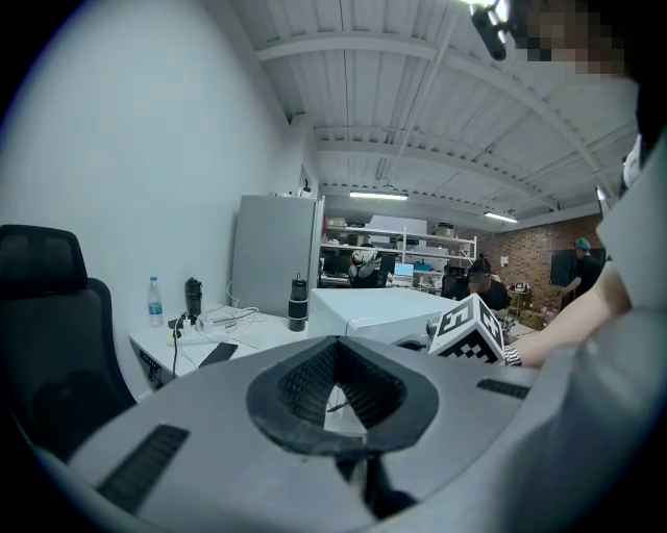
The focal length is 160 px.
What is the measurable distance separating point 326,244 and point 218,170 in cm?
293.9

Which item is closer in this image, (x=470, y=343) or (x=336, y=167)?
(x=470, y=343)

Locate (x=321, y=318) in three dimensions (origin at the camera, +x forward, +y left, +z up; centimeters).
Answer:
(40.9, 3.6, -15.5)

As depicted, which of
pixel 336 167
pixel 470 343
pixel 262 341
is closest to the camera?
pixel 470 343

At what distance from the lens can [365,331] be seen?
0.265 m

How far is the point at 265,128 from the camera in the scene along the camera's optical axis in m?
1.106

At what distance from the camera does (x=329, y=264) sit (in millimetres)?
3465

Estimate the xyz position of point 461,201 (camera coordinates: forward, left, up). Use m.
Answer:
(3.365, -3.330, 1.573)

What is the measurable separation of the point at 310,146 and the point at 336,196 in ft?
7.410

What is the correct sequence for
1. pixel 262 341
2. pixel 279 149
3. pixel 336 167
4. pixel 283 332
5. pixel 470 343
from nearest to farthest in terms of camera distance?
pixel 470 343, pixel 262 341, pixel 283 332, pixel 279 149, pixel 336 167

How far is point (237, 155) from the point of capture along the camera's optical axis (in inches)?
34.87

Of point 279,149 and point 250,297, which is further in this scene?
point 279,149

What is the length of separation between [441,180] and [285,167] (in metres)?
3.031

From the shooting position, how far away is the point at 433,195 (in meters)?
3.432

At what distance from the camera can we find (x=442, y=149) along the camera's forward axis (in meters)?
1.826

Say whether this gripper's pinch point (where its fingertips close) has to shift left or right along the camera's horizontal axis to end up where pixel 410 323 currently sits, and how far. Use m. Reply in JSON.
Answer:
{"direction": "right", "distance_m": 0.155}

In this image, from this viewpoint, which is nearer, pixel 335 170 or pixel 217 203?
pixel 217 203

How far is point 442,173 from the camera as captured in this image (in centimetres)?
242.7

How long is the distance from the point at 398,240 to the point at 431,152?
2.132m

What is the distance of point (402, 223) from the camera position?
3.985 m

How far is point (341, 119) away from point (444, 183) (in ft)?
8.310

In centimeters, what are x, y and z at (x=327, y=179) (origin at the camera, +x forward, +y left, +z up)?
(342.3, 16.9, 189.3)

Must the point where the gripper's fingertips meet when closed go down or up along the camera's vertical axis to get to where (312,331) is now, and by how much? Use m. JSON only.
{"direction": "down", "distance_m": 0.181}

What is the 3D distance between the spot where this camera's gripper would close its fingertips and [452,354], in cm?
12.6

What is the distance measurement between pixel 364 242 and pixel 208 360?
146.07 inches

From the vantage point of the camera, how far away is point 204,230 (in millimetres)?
749

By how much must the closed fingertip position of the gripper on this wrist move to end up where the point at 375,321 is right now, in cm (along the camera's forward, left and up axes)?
(17.7, -7.0, -6.3)
